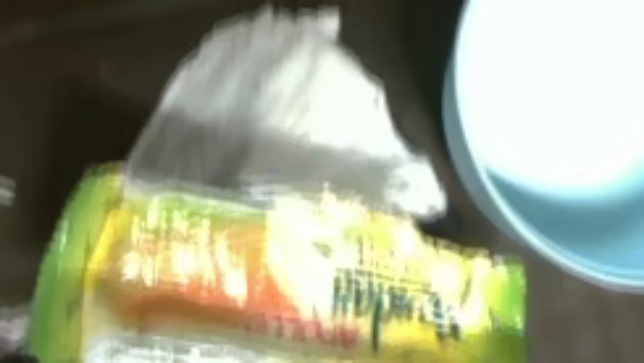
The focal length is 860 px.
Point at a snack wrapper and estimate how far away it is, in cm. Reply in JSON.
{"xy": [293, 280], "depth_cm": 23.7}
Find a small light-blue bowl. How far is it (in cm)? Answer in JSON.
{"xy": [613, 93], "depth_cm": 31.8}
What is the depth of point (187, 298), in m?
0.22
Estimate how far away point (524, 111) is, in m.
0.30
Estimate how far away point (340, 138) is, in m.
0.27
